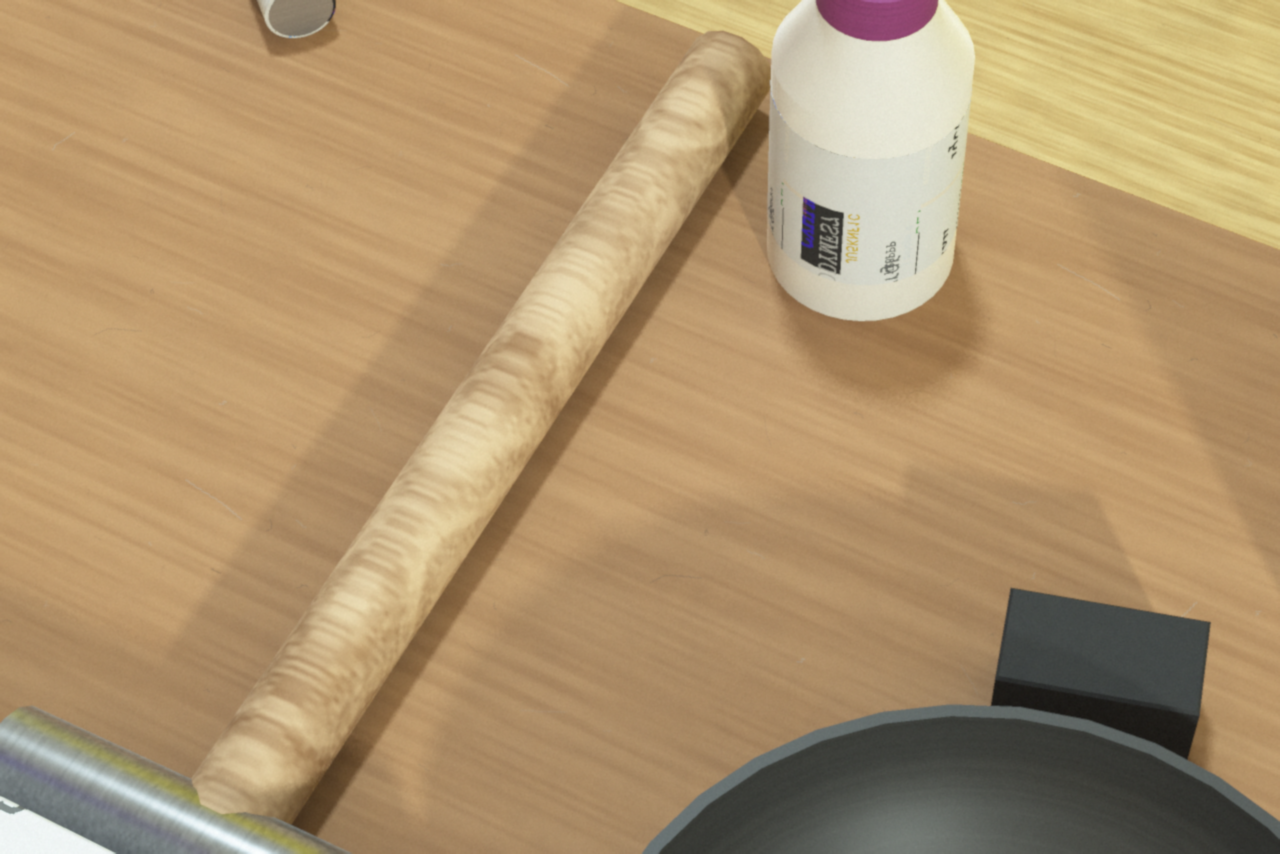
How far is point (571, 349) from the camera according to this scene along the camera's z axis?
0.71 m

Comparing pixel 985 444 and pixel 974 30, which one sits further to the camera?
pixel 974 30

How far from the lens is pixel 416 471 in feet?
2.23

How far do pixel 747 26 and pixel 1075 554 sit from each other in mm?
1250

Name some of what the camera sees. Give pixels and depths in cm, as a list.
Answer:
- block [1104, 666]: 63.7 cm

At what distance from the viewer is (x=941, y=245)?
2.383 ft

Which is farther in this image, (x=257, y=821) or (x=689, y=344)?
(x=689, y=344)

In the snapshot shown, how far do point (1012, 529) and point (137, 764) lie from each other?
223mm

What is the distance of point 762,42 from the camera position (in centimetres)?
189.4

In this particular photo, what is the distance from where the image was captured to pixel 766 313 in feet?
2.42

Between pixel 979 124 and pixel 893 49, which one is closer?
pixel 893 49

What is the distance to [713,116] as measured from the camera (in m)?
0.75

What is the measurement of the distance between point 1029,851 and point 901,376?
15.0cm

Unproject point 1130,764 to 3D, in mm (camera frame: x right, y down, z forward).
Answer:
(107, 74, 608)

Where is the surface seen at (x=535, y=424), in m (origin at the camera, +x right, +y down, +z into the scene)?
(-0.026, -0.001, 0.697)

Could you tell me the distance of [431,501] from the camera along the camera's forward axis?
2.212 feet

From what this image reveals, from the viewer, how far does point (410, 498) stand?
0.68 meters

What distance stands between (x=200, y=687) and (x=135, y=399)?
91 mm
